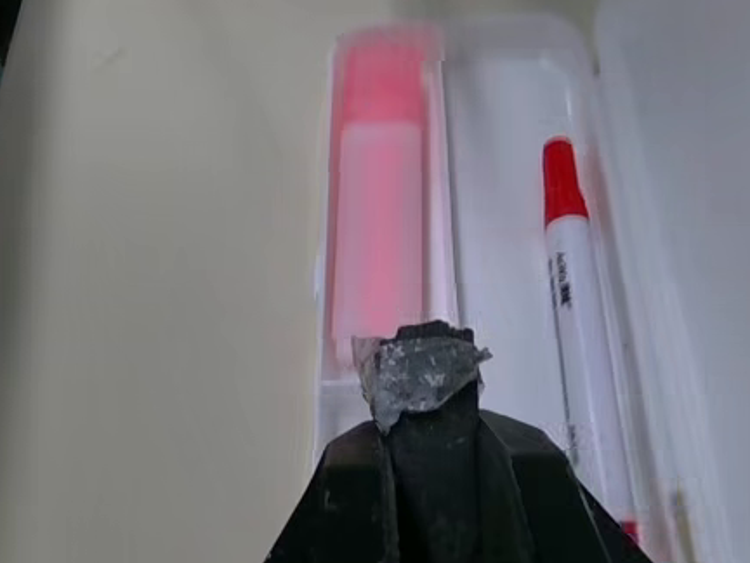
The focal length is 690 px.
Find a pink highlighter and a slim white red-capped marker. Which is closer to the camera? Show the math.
Pink highlighter: pixel (381, 119), depth: about 22.1 cm
Slim white red-capped marker: pixel (598, 452), depth: about 17.1 cm
Depths: 17.1 < 22.1
Closer to the camera: slim white red-capped marker
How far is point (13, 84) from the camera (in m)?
0.258
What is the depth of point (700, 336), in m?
0.172
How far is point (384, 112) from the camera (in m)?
0.223
